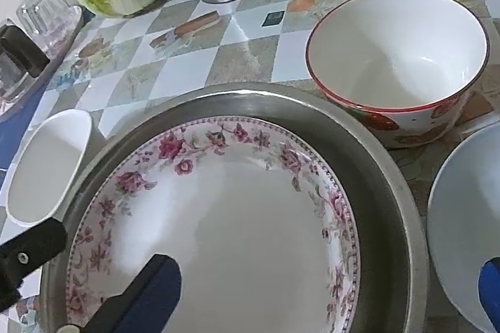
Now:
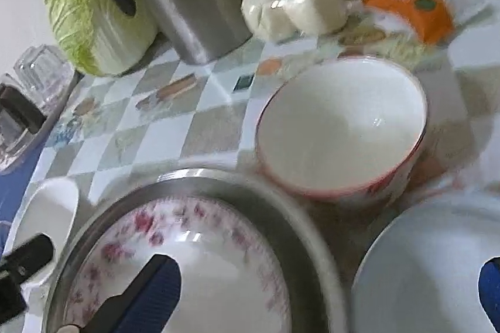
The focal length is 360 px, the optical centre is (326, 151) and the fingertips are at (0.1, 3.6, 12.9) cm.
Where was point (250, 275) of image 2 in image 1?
[302, 201]
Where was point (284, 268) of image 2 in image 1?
[346, 188]
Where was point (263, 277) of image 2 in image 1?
[319, 201]
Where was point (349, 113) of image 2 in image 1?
[403, 39]
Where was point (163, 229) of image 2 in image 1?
[193, 156]
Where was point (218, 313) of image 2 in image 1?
[258, 247]
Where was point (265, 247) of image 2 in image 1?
[323, 166]
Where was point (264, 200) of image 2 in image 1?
[324, 114]
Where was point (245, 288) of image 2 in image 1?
[294, 216]
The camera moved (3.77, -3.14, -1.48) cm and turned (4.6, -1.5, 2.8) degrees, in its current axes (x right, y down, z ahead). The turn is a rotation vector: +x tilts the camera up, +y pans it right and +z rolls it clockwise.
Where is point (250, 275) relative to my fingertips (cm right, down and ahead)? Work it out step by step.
Same point in image 1: (302, 201)
Lens distortion: small
Without the rotation = (302, 201) rotated by (-4.6, 1.5, -2.8) degrees = (314, 232)
Shift in x = 314 − 250 = 64 px
Pixels from centre = 314 − 326 = -12 px
Depth = (focal length × move right − pixels from centre × move ahead) ÷ shift = (360 × 3.77 − (-12) × (-1.48)) ÷ 64 = (1357.2 − 17.76) ÷ 64 = 1339.44 ÷ 64 = 20.9 cm
Right of the camera ≈ -4.7 cm
Down from the camera ≈ 7.6 cm
Offset = (right, down, depth) − fingertips = (-4.7, 7.6, 20.9) − (0.1, 3.6, 12.9) = (-4.8, 4.0, 8.0) cm
Would the fingertips close on that exact spot? no
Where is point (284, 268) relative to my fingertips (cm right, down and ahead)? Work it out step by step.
Same point in image 1: (346, 188)
Lens distortion: small
Without the rotation = (346, 188) rotated by (-4.6, 1.5, -2.8) degrees = (358, 216)
Shift in x = 358 − 284 = 74 px
Pixels from centre = 358 − 326 = 32 px
Depth = (focal length × move right − pixels from centre × move ahead) ÷ shift = (360 × 3.77 − 32 × (-1.48)) ÷ 74 = (1357.2 − (-47.36)) ÷ 74 = 1404.56 ÷ 74 = 19.0 cm
Right of the camera ≈ -2.3 cm
Down from the camera ≈ 6.4 cm
Offset = (right, down, depth) − fingertips = (-2.3, 6.4, 19.0) − (0.1, 3.6, 12.9) = (-2.4, 2.8, 6.1) cm
Would the fingertips close on that exact spot? no
